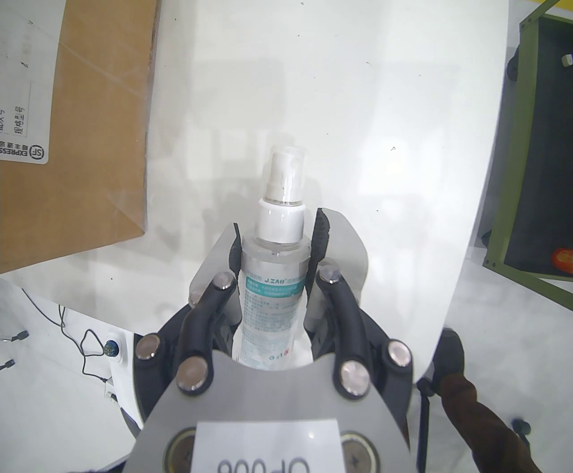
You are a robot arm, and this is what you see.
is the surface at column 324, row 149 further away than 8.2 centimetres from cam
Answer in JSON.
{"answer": true}
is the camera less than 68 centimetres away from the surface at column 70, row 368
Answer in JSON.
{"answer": false}
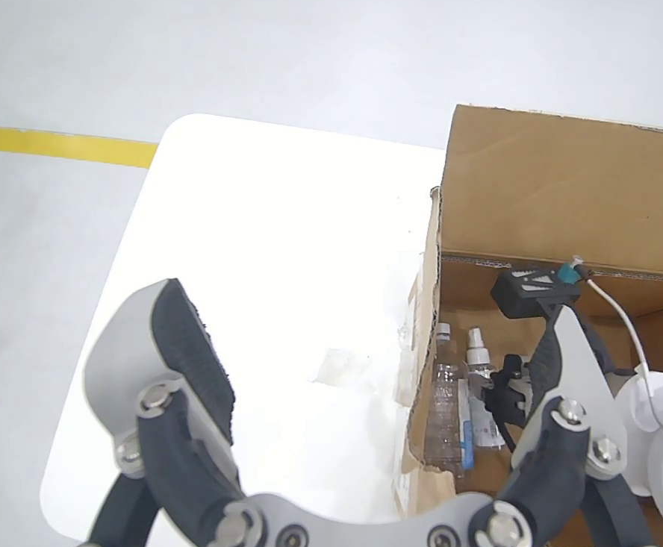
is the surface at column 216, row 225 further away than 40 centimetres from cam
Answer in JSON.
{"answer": true}
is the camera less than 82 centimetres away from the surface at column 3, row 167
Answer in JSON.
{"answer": false}
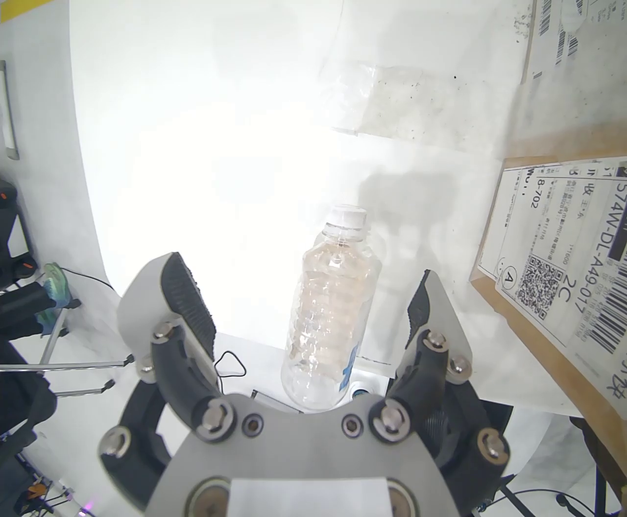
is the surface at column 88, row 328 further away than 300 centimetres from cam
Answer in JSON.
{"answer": false}
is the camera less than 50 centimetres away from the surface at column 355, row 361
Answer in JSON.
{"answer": true}
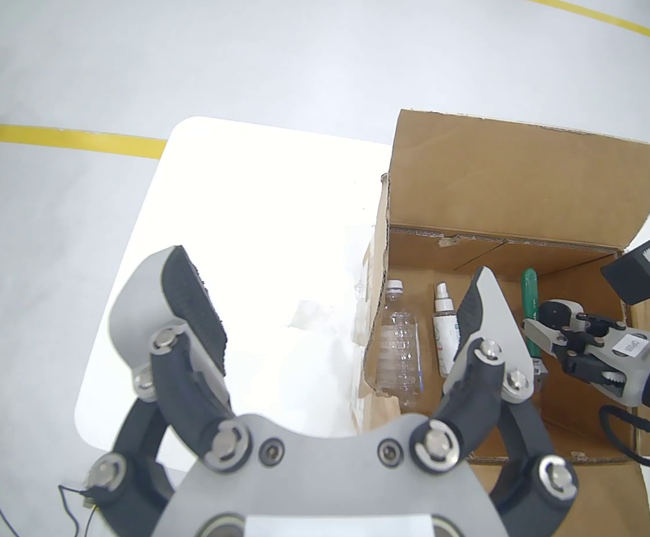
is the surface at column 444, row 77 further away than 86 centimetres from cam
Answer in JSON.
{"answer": true}
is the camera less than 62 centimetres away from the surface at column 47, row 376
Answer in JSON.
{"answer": false}
